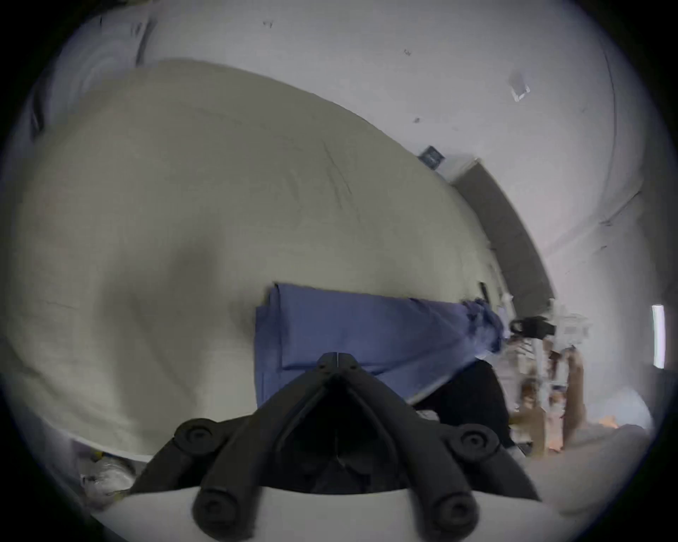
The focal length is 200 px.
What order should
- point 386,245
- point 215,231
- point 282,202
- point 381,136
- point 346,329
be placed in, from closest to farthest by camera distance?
point 215,231, point 346,329, point 282,202, point 386,245, point 381,136

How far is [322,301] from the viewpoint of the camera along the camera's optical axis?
233 mm

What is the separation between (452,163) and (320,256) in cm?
150.5

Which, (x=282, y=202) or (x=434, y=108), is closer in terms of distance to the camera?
(x=282, y=202)

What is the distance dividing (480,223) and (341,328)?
129.1 cm

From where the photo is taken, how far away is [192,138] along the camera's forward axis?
0.717ft

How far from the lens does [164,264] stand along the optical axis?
0.484 feet

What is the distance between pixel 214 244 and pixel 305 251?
11.3 centimetres

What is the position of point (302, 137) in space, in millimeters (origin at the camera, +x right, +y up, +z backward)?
(-83, 306, -386)

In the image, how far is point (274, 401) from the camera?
0.215ft

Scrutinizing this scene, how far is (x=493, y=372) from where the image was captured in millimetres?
408

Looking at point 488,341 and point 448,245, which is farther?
point 448,245

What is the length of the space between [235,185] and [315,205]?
0.416 feet

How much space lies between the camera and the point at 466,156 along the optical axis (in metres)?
1.141

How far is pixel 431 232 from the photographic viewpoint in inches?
21.54

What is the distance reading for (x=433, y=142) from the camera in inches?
41.76

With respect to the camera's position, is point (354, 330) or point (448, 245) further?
point (448, 245)

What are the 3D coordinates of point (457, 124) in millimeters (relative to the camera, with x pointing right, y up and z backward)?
(766, 956, -918)

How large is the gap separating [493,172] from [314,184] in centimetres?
180.4

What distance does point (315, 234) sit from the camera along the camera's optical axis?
28.0cm

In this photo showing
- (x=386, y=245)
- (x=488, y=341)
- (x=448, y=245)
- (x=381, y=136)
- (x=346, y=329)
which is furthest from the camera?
(x=381, y=136)

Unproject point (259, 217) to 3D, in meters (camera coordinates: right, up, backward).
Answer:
(-0.101, 0.069, -0.237)

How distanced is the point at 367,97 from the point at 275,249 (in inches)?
42.58
